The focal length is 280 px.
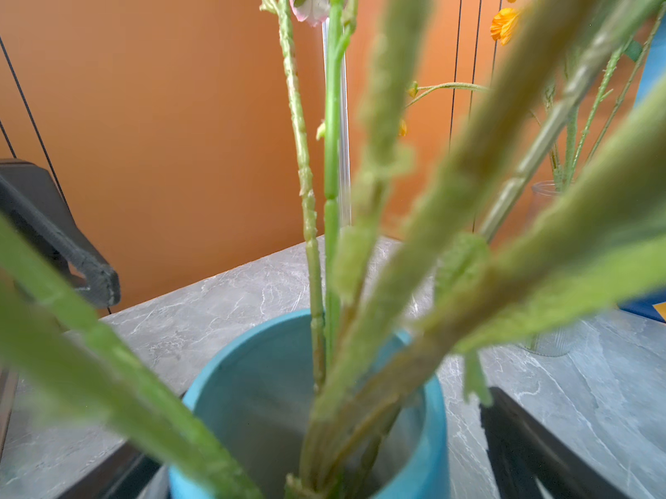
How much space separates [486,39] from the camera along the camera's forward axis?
49.5 cm

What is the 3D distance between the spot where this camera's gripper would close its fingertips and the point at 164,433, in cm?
5.2

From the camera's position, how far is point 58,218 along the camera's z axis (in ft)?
0.425

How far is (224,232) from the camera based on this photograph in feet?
2.281

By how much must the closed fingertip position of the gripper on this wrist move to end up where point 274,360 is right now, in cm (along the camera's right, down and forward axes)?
(-2.5, -0.7, 1.5)

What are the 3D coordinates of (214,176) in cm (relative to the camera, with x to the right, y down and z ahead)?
(-27.0, -15.8, 64.5)

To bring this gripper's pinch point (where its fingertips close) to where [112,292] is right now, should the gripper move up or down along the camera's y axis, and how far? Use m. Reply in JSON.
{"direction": "up", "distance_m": 0.031}

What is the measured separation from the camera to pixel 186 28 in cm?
54.2

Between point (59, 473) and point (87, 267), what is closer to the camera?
point (87, 267)

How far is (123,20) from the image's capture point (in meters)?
0.484

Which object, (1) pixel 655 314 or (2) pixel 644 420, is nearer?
(2) pixel 644 420

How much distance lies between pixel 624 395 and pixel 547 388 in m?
0.077

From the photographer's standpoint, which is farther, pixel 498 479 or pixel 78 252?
pixel 78 252

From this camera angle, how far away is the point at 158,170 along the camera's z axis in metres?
0.576

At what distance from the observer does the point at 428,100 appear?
1.998 ft

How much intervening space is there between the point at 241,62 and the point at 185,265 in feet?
1.460

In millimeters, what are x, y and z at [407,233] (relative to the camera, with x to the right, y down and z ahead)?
(16, -3, 59)

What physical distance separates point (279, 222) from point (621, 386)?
0.707m

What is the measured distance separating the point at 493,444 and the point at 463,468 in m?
0.223

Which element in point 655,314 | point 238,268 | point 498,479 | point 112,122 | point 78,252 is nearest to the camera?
point 498,479

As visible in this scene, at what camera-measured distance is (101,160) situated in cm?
51.7

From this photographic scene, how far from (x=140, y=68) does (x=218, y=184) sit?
236 mm

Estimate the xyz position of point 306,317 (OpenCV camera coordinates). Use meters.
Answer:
(-0.010, 0.025, 0.112)

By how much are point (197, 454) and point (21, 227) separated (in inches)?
5.63

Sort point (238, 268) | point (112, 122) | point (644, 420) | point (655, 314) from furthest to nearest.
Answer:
point (238, 268)
point (112, 122)
point (655, 314)
point (644, 420)

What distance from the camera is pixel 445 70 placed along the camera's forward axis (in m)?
0.564

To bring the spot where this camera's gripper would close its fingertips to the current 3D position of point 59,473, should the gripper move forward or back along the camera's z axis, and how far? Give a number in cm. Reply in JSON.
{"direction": "forward", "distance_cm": 18.8}
